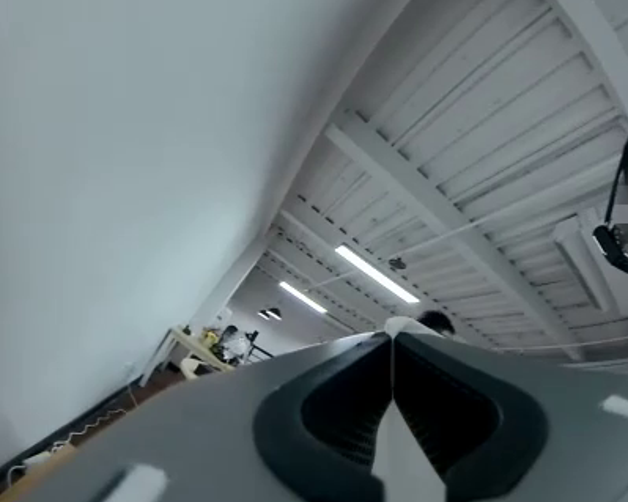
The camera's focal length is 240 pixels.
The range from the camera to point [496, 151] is one hundred thirty-three centimetres.
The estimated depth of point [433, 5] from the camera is eighty-six centimetres.
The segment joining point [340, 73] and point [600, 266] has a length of two hundred fifty-five centimetres.
